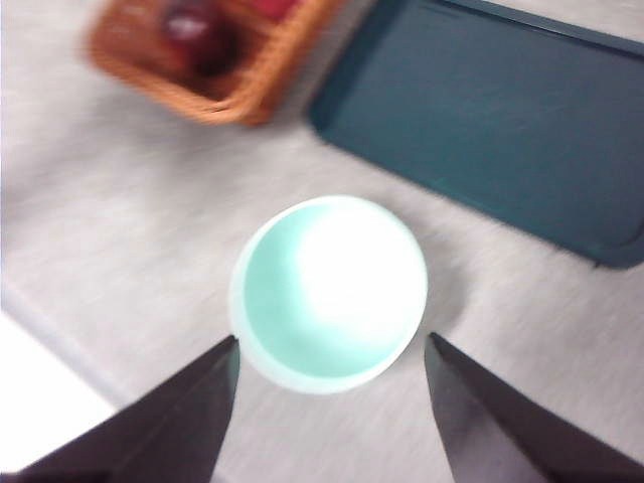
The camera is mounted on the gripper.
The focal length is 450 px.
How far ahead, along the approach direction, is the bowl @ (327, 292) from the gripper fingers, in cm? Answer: Roughly 18.3 cm.
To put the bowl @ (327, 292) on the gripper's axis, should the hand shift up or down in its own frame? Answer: Down.
